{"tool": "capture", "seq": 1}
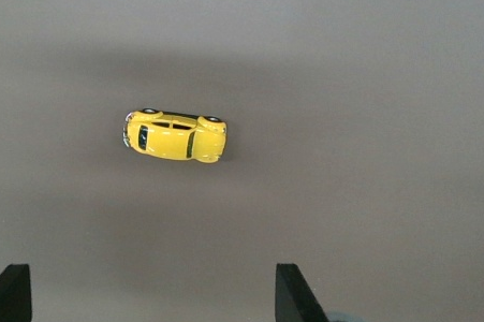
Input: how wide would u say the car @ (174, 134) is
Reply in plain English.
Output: I'd say 4.7 cm.
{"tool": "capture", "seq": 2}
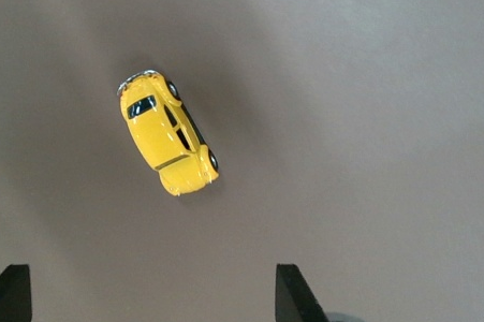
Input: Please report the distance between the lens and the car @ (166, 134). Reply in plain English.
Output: That's 31.8 cm.
